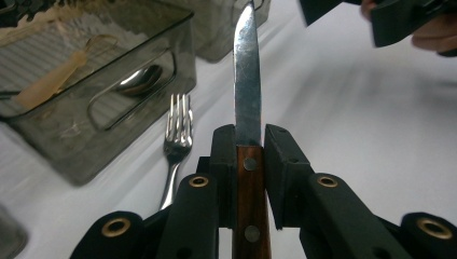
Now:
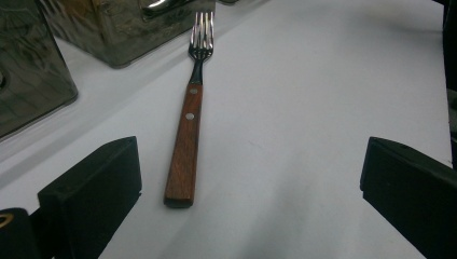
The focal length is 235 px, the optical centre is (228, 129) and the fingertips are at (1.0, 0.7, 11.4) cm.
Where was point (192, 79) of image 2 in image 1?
[165, 194]
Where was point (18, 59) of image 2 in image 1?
out of view
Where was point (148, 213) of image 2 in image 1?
out of view
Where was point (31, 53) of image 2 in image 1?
out of view
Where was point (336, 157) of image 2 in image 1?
out of view
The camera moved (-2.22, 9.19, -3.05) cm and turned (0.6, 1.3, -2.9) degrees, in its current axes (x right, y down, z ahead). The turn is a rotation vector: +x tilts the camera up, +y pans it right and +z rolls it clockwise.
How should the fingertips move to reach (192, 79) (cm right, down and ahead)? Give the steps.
Same point in image 1: (165, 194)
Lens distortion: small
Without the rotation = (165, 194) rotated by (-0.6, -1.3, 2.9) degrees = (156, 194)
Shift in y = 194 - 79 = 115 px
Pixels from centre = 194 - 129 = 65 px
Depth = (focal length · move down - pixels from centre · move ahead) / shift = (235 · 9.19 - 65 · (-3.05)) / 115 = (2159.65 - (-198.25)) / 115 = 2357.9 / 115 = 20.5 cm
Right of the camera = (x - centre x) · depth / focal length = (192 - 228) · 20.5 / 235 = -3.1 cm
Down from the camera = (y - centre y) · depth / focal length = (79 - 129) · 20.5 / 235 = -4.4 cm
From the fingertips = (right, down, depth) - fingertips = (-3.1, -4.4, 20.5) - (1.0, 0.7, 11.4) = (-4.1, -5.1, 9.1) cm
Would the fingertips close on that exact spot? no
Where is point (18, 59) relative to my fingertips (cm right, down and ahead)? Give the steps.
Same point in image 1: out of view, so can't triangulate
Estimated depth ≈ 13.2 cm
Right of the camera = (x - centre x) · depth / focal length = (18 - 228) · 13.2 / 235 = -11.8 cm
Down from the camera = (y - centre y) · depth / focal length = (59 - 129) · 13.2 / 235 = -3.9 cm
From the fingertips = (right, down, depth) - fingertips = (-11.8, -3.9, 13.2) - (1.0, 0.7, 11.4) = (-12.8, -4.6, 1.8) cm
Would the fingertips close on that exact spot? no
